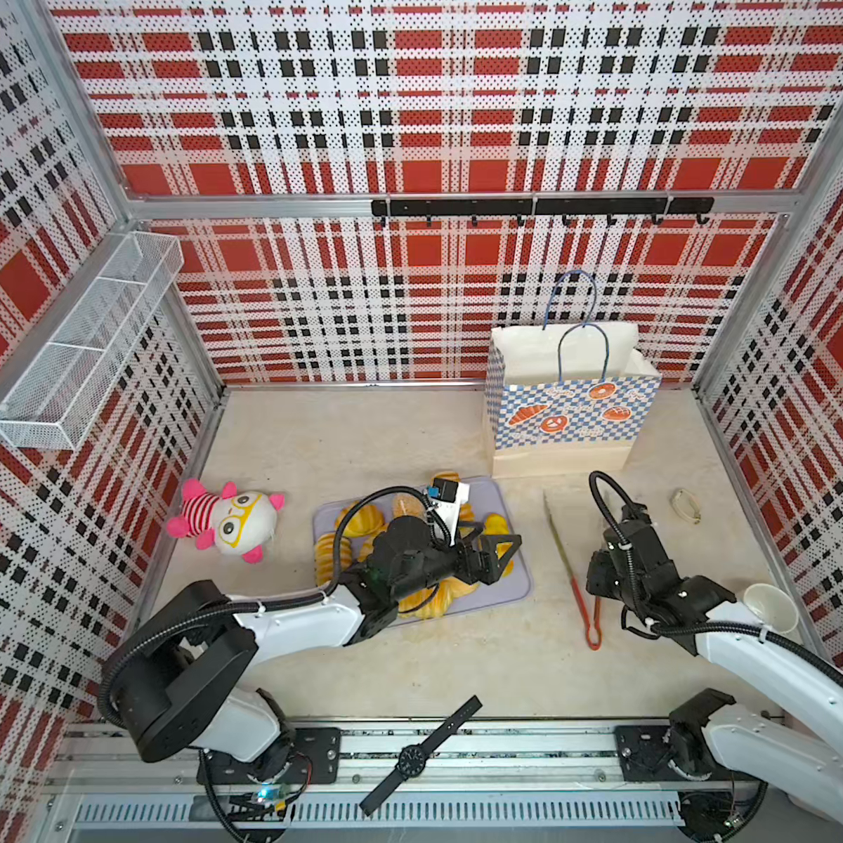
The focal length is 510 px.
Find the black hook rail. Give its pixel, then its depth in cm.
(473, 208), 89.9 cm
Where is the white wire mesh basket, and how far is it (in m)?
(53, 404), 0.692 m
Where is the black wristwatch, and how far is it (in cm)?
(413, 760), 74.1 cm
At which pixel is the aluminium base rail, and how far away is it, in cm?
(483, 775), 74.0 cm
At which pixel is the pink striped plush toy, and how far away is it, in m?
(232, 520), 0.917 m
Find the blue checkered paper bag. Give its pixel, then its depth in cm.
(567, 392), 88.8 cm
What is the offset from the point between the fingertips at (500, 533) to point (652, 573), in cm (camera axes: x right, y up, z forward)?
17.3, -2.1, -15.3
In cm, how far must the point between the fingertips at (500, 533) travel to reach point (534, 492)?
24.3
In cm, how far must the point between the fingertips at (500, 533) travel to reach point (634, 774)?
37.9
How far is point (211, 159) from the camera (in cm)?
86.1
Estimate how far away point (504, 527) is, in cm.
97.2
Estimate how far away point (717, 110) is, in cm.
81.5
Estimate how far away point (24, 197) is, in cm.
71.2
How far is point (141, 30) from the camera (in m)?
0.730
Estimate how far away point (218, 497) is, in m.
0.964
